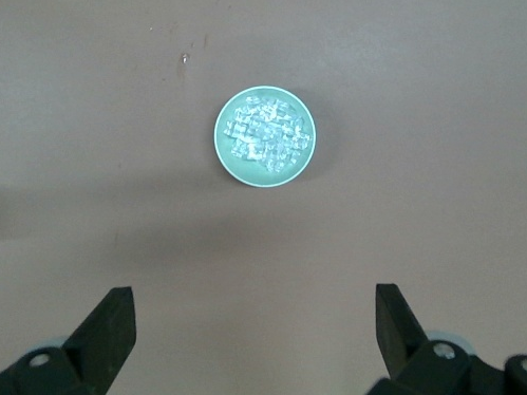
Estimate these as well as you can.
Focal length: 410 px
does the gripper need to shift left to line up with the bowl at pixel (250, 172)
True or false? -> True
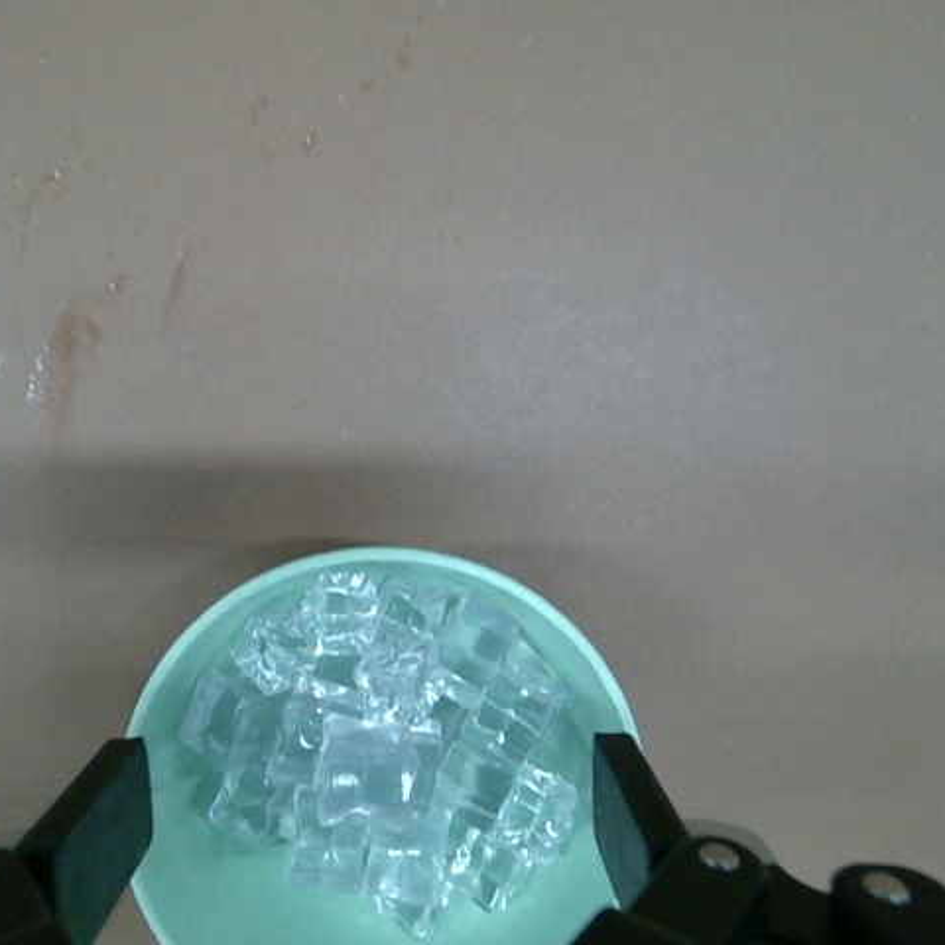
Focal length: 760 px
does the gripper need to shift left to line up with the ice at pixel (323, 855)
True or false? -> True
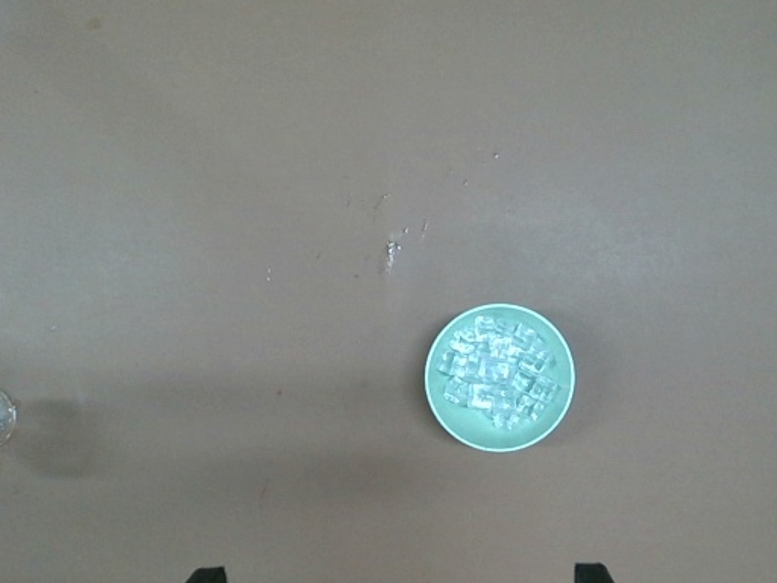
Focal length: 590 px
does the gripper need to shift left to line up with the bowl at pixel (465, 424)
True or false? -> False
